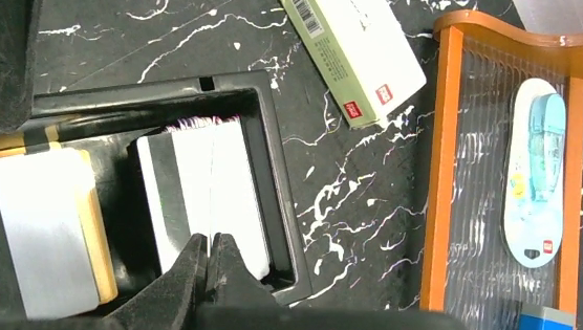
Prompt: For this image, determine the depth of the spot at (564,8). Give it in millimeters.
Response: 464 millimeters

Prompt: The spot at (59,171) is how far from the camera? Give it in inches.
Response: 8.7 inches

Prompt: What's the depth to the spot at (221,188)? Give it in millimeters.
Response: 233 millimeters

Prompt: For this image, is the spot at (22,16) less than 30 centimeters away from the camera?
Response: yes

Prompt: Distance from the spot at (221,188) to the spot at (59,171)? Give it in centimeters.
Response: 8.4 centimeters

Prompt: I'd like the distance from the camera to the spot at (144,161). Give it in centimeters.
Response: 21.3 centimeters

